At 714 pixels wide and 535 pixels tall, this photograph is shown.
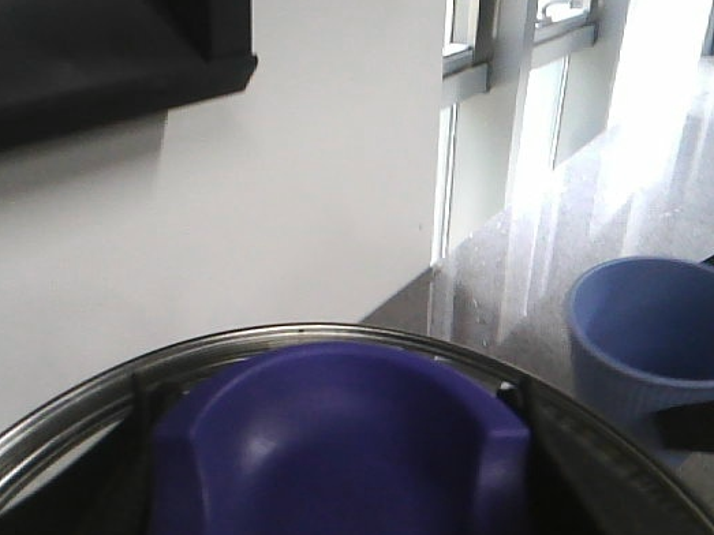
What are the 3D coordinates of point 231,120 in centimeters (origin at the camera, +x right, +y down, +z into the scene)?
(-8.8, -10.2, 46.4)

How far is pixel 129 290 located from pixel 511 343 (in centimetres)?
40.4

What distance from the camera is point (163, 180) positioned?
0.428m

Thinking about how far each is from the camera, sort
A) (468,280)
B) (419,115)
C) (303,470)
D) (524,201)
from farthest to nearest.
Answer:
1. (524,201)
2. (468,280)
3. (419,115)
4. (303,470)

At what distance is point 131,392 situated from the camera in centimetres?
10.2

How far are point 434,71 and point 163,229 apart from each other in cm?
37.3

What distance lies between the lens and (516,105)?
1.585 metres

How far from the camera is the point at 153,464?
95 millimetres

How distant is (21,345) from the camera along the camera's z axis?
0.374m

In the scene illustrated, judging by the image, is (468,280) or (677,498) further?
(468,280)

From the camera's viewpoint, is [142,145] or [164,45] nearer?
[164,45]

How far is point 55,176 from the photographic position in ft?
1.190

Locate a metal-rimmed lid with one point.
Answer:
(29, 440)

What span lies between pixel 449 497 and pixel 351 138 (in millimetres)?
520

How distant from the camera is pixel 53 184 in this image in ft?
1.192

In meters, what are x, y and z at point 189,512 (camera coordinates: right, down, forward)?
(-0.022, 0.032, 0.090)

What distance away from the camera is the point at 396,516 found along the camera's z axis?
0.327 feet

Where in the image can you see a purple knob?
(343, 474)

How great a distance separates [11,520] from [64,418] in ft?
0.307
